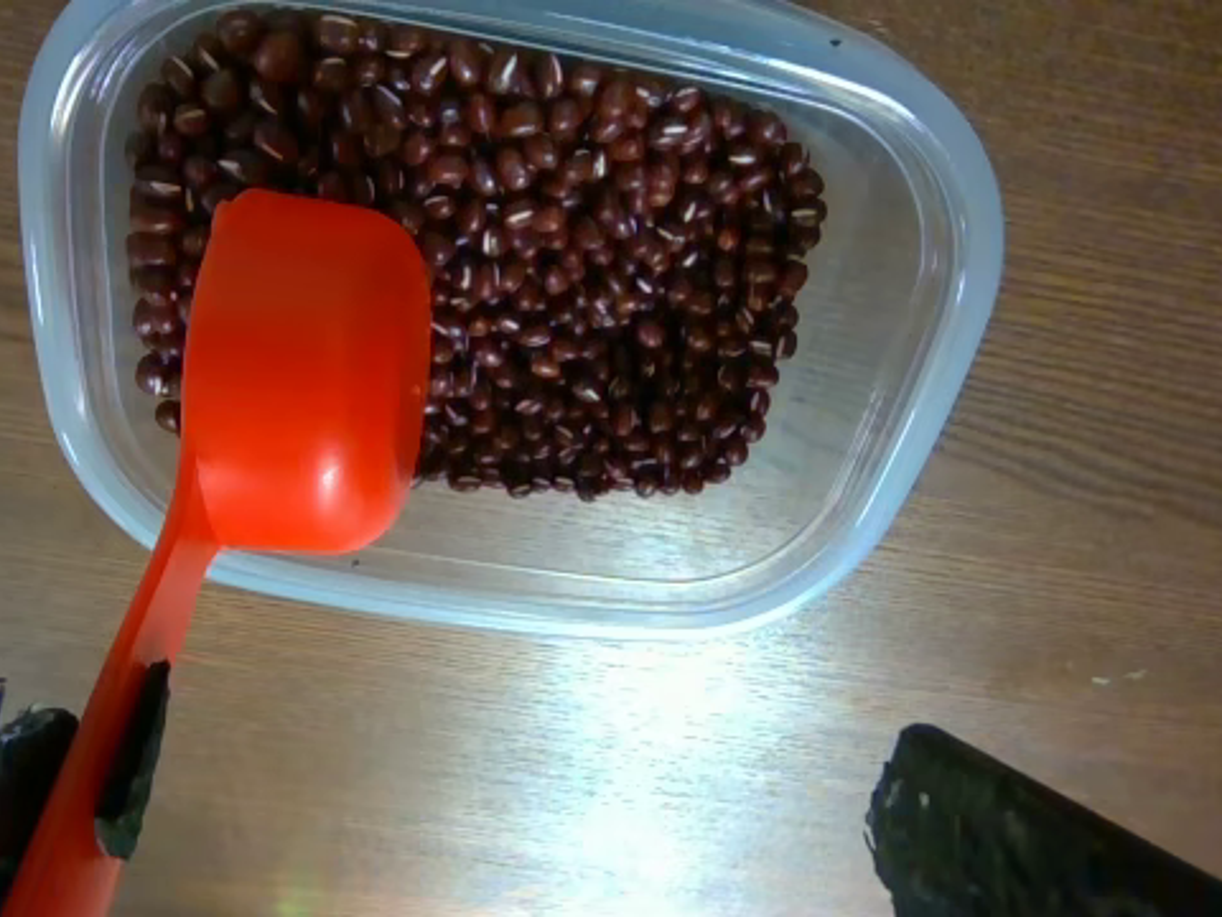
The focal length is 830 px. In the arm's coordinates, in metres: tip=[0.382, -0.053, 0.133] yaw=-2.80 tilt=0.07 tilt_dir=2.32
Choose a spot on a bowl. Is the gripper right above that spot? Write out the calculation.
Bowl: pixel (701, 564)
Spot straight below the gripper: (485, 402)
Gap right in the image ≈ 0.068 m
Gap up in the image ≈ -0.075 m
Image right, in the arm's axes = (cos(yaw), sin(yaw)) = (cos(-2.80), sin(-2.80)) = (-0.942, -0.335)
Image up, in the arm's axes = (-sin(yaw), cos(yaw)) = (0.335, -0.942)
Move = gap right · image right + gap up · image up = 0.068 · (-0.942, -0.335) + (-0.075) · (0.335, -0.942) = (-0.089, 0.048) m
Target = tip + move = (0.382, -0.053) + (-0.089, 0.048) = (0.293, -0.005) m
Length of the move = √((-0.089)² + 0.048²) = 0.101 m
Lined up (within 0.02 m)? 0.101 ≥ 0.02, so no
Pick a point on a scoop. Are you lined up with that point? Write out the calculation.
Scoop: pixel (306, 345)
Spot straight below the gripper: (485, 402)
Gap right in the image ≈ -0.027 m
Gap up in the image ≈ 0.033 m
Image right, in the arm's axes = (cos(yaw), sin(yaw)) = (cos(-2.80), sin(-2.80)) = (-0.942, -0.335)
Image up, in the arm's axes = (-sin(yaw), cos(yaw)) = (0.335, -0.942)
Move = gap right · image right + gap up · image up = -0.027 · (-0.942, -0.335) + 0.033 · (0.335, -0.942) = (0.036, -0.022) m
Target = tip + move = (0.382, -0.053) + (0.036, -0.022) = (0.418, -0.075) m
Length of the move = √(0.036² + (-0.022)²) = 0.042 m
Lined up (within 0.02 m)? 0.042 ≥ 0.02, so no
